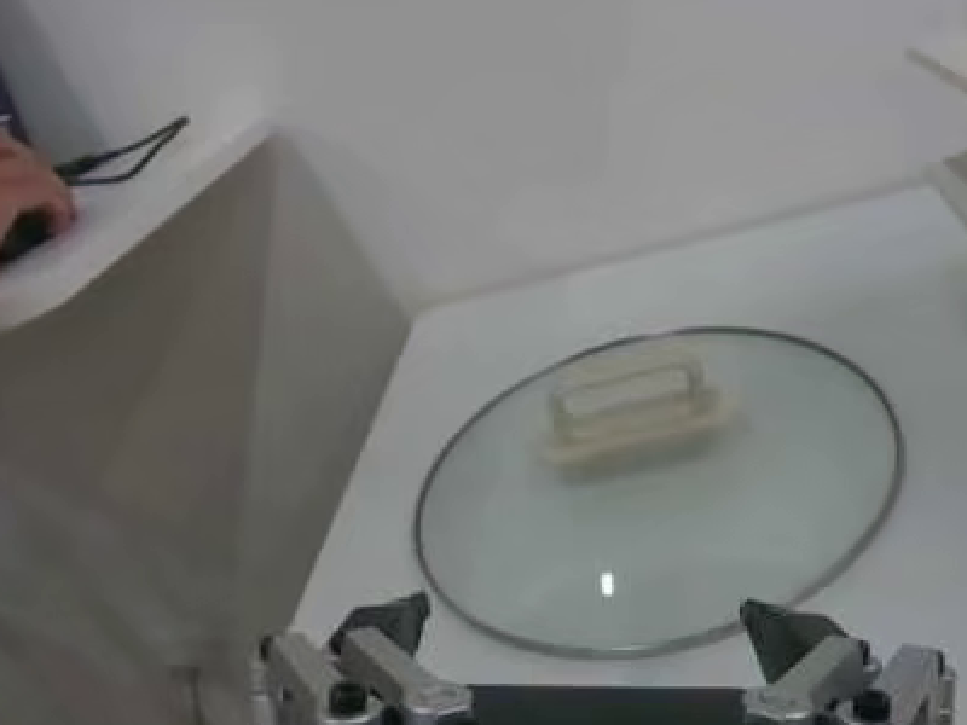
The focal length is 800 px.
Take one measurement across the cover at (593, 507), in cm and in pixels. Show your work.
True size ≈ 27.1 cm
Opposite edges: (416, 552), (899, 431)
Size in pixels = √((899 - 416)² + (552 - 431)²) = 498 px
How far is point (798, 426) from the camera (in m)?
0.45
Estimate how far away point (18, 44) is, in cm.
64.2
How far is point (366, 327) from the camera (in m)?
0.77
